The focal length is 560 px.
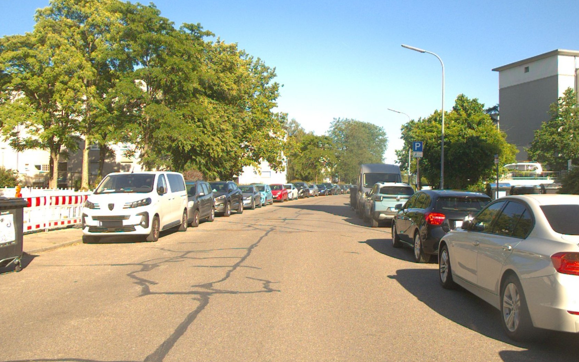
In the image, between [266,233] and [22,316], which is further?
[266,233]

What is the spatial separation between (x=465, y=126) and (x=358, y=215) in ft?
36.1

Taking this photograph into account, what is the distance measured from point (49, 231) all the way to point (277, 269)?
9231mm

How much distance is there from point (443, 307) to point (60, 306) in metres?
4.84

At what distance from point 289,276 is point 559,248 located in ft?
15.6

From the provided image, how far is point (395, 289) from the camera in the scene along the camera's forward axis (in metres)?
8.13

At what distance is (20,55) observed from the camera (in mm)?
40635

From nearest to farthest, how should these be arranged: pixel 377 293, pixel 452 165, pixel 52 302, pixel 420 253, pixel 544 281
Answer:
1. pixel 544 281
2. pixel 52 302
3. pixel 377 293
4. pixel 420 253
5. pixel 452 165

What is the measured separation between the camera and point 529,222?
19.5 ft

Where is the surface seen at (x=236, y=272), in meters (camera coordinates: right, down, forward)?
(-0.90, 1.47, 9.38)

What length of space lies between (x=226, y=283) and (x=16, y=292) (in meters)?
3.04

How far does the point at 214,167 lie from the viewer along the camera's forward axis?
5605cm

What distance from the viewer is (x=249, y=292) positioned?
770cm

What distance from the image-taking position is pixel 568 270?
4961 millimetres

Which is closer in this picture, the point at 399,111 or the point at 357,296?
the point at 357,296

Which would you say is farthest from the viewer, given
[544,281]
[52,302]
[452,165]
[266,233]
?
[452,165]

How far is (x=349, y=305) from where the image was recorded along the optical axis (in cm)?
706

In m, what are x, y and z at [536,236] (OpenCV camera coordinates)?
(2.49, 0.53, 5.60)

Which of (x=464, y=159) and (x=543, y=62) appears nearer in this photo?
(x=464, y=159)

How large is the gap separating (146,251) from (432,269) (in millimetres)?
6415

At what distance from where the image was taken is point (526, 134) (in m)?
70.4

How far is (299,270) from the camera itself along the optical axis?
9.71m

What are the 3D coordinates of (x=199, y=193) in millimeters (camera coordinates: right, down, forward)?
(-3345, 433, 20714)
